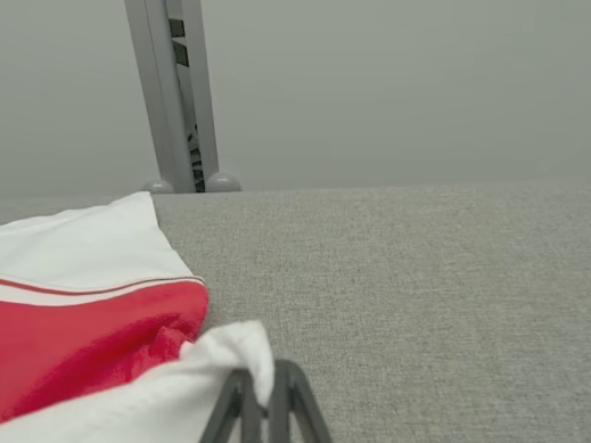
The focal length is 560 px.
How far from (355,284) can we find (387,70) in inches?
14.87

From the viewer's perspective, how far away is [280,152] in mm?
618

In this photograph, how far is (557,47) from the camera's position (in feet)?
1.86

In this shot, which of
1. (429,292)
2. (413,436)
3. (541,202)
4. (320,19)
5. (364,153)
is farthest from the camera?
(364,153)

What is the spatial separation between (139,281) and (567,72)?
495 millimetres

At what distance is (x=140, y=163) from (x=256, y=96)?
141mm

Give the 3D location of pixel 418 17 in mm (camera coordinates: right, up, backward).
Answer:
(109, 180, -555)

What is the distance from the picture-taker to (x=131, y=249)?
10.46 inches

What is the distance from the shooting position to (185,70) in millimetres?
586

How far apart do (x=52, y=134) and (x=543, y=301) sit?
514 mm

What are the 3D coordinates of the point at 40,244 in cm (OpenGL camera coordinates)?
(-12.5, -1.0, -27.1)

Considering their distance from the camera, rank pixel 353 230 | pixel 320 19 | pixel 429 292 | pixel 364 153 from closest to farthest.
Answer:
pixel 429 292 < pixel 353 230 < pixel 320 19 < pixel 364 153

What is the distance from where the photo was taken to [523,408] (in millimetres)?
182

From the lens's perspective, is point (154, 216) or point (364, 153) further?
point (364, 153)

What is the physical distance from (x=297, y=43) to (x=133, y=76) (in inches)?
6.30

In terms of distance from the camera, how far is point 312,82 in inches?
22.98

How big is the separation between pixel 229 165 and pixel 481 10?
10.85 inches

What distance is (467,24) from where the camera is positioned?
55.7 cm

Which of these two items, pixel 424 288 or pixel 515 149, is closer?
pixel 424 288

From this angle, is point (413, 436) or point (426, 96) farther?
point (426, 96)

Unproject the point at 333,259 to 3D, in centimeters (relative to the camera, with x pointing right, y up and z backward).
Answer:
(1.7, -1.7, -26.4)

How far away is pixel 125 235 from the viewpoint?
0.28 metres

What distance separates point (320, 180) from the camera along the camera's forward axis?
63.4 cm
